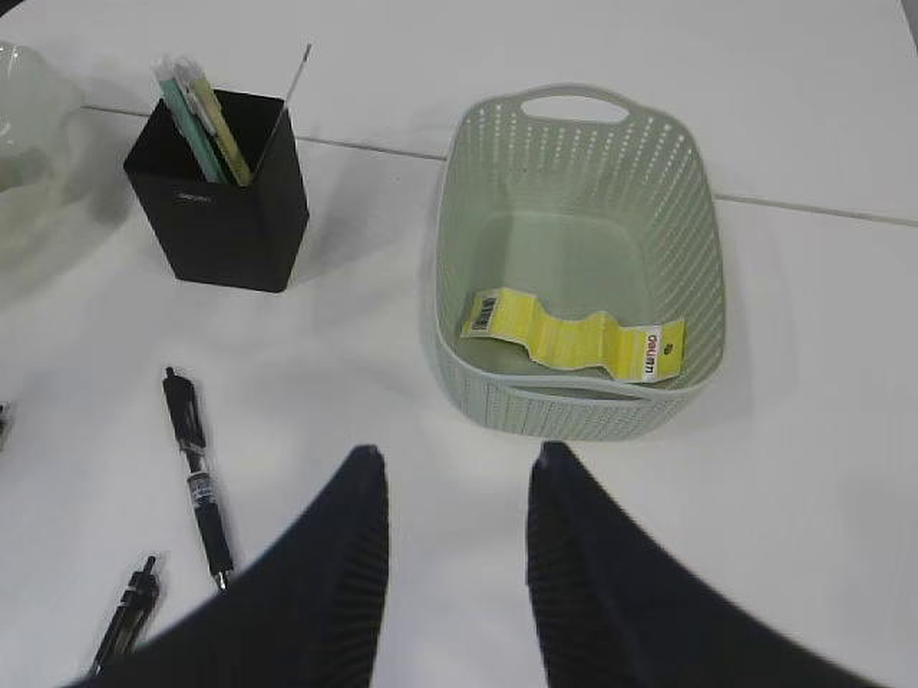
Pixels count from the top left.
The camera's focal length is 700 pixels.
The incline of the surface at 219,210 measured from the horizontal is 90°.
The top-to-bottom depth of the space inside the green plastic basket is 9 centimetres.
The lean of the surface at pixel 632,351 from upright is 75°.
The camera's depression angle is 59°.
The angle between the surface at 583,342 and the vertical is 55°.
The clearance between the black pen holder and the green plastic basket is 9 centimetres.
